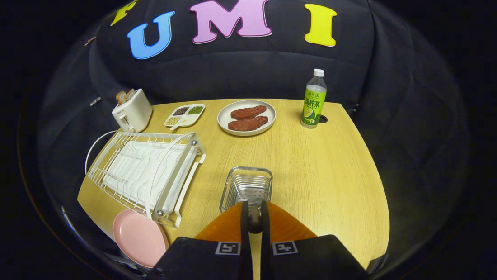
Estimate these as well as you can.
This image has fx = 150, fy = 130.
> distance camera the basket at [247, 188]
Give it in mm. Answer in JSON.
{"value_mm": 278}
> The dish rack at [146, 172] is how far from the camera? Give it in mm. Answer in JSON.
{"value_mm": 350}
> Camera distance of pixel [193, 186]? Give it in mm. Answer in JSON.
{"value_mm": 331}
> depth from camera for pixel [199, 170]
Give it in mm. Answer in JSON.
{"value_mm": 365}
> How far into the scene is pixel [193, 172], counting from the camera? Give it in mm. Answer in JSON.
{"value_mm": 346}
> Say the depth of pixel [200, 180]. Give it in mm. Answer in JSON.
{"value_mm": 341}
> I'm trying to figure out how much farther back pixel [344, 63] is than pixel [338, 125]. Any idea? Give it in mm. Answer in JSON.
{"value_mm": 76}
